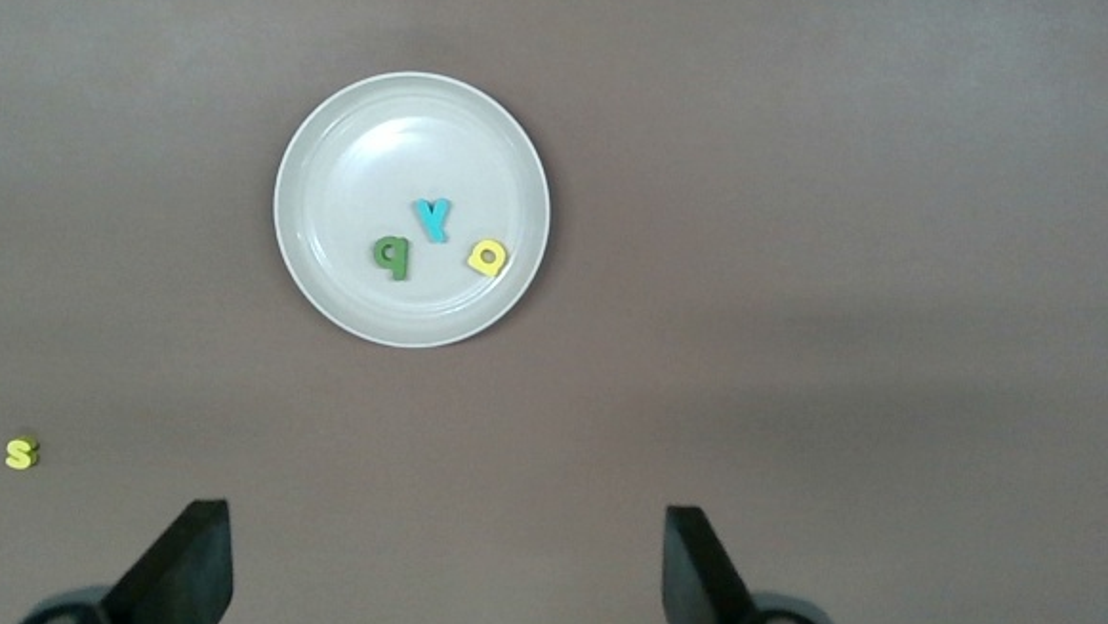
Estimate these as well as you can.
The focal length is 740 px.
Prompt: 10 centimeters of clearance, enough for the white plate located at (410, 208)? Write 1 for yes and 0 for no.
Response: 0

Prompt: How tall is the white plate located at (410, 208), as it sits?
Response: 1.9 centimeters

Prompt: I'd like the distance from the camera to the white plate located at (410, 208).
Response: 55.0 centimeters

